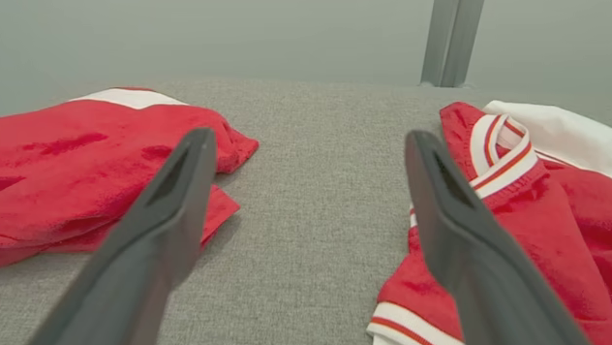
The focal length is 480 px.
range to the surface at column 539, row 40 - 73.9 cm
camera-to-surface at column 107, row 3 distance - 71.4 cm
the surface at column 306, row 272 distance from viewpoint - 26.5 cm
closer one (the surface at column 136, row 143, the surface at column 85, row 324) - The surface at column 85, row 324
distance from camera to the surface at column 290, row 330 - 23.8 cm
